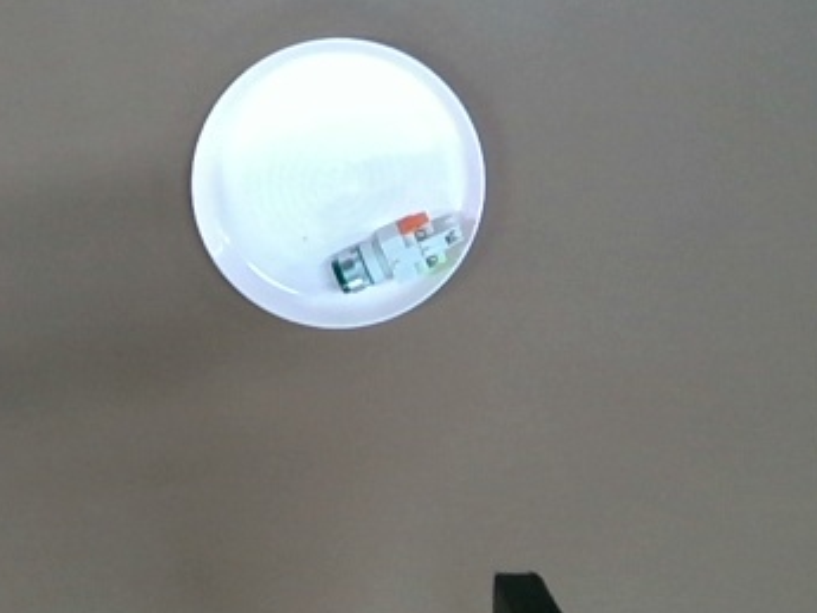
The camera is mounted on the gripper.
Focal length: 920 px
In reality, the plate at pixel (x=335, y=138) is 18.5 cm wide.
